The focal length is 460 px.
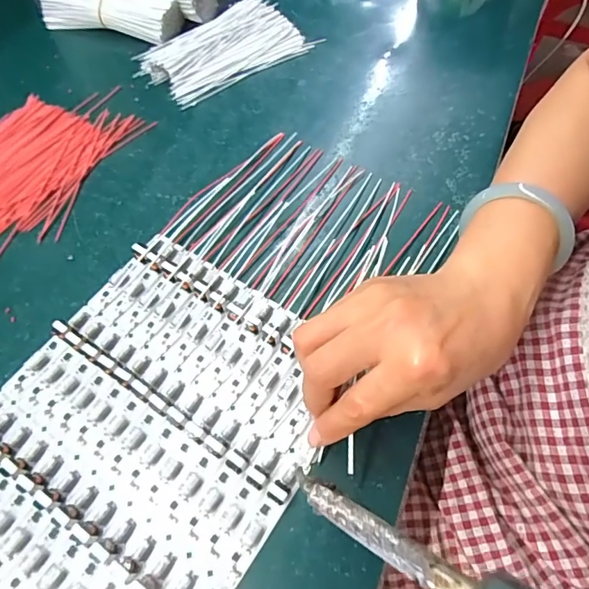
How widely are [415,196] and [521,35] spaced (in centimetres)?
25.0

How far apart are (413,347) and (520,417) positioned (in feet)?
0.543

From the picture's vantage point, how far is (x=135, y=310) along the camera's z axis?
0.328 m

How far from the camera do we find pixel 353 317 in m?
0.237

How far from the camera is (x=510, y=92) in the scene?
1.371 ft

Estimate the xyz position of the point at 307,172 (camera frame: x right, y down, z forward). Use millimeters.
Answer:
(11, -103, 384)

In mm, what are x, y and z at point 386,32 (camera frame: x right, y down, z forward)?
(96, -272, 471)

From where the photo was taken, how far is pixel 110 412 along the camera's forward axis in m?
0.294

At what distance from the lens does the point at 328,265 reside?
34.1 centimetres

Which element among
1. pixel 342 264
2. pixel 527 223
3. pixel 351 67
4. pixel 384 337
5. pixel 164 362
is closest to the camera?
pixel 384 337

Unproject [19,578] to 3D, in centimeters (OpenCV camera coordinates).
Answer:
(-14.6, 15.1, 25.2)

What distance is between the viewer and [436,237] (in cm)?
34.4

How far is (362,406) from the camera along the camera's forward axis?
0.759 feet

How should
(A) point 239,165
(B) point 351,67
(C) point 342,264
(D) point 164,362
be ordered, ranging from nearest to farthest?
(D) point 164,362, (C) point 342,264, (A) point 239,165, (B) point 351,67

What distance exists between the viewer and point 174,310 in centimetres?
32.6

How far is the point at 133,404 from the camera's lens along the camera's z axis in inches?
11.66

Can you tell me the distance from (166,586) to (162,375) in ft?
0.379

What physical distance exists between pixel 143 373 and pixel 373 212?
0.675 feet

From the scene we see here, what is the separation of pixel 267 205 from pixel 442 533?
10.78 inches

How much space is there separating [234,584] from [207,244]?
0.730ft

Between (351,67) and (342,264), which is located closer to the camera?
(342,264)

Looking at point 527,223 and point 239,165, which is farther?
point 239,165

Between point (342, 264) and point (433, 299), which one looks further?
point (342, 264)
